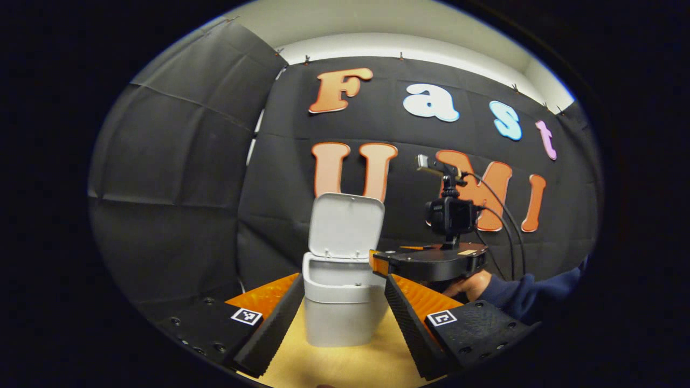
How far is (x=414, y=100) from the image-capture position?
0.619 m

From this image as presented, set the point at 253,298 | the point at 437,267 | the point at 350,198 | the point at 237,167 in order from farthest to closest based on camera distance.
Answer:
the point at 237,167 > the point at 350,198 > the point at 437,267 > the point at 253,298

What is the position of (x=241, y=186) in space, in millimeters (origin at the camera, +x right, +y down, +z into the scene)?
(-484, -61, 711)

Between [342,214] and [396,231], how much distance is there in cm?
27.1

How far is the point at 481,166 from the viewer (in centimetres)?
54.0

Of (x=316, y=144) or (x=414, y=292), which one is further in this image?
(x=316, y=144)

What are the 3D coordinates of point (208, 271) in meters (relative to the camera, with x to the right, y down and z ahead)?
(-0.565, 0.348, 0.485)

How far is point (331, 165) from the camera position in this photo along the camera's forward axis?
0.706m

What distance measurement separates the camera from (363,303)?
0.318 metres

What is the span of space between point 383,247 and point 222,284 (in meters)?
0.757

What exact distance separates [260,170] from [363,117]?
1.767 ft

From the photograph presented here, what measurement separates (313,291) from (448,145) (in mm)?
724

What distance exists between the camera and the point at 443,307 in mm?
72

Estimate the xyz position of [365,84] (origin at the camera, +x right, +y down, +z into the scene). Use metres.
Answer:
(0.107, -0.644, 0.685)

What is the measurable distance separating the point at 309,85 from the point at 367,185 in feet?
2.403

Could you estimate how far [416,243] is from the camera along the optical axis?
62.4 centimetres

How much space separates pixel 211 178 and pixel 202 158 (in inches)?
3.95

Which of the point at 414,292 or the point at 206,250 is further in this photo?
the point at 206,250

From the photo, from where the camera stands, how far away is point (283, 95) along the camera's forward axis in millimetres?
750

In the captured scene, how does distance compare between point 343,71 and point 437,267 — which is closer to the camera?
point 437,267

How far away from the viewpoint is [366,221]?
52.1 cm

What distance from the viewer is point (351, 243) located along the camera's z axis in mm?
522

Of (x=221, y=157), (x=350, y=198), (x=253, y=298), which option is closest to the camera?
(x=253, y=298)
